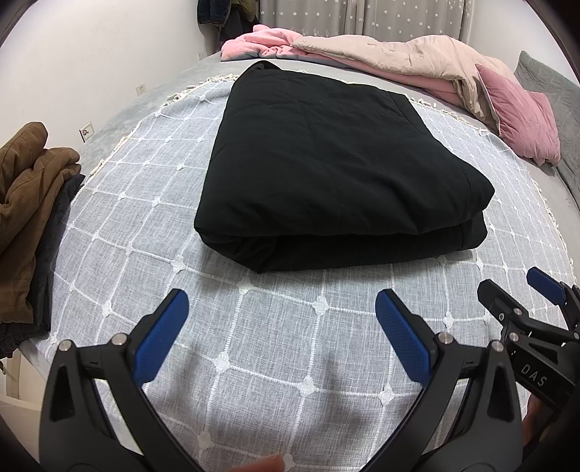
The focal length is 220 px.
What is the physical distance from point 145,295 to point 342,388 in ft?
0.58

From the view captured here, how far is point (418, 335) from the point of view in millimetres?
70

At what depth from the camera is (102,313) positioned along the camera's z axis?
141mm

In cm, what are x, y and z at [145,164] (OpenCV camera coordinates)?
(-19.7, -9.7, 24.9)

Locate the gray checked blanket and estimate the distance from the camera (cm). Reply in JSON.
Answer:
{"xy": [254, 327], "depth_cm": 16.1}

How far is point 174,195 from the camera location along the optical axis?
21.9cm

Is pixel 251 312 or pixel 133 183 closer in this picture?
pixel 251 312

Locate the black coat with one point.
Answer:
(337, 171)

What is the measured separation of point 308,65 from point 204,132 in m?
0.60

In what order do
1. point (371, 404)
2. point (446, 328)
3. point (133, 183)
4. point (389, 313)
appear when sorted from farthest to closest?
point (133, 183) > point (446, 328) > point (371, 404) > point (389, 313)

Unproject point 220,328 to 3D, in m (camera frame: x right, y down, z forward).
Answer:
(-0.053, 0.071, 0.157)

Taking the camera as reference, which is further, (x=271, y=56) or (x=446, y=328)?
(x=271, y=56)

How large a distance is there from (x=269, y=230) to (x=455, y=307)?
207mm

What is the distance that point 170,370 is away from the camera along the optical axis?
13.2cm

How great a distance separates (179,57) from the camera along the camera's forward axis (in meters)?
1.01

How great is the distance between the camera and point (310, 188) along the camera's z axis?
14.8 cm

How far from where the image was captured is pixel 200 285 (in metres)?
0.17

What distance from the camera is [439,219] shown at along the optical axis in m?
0.15

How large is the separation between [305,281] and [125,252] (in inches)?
6.94
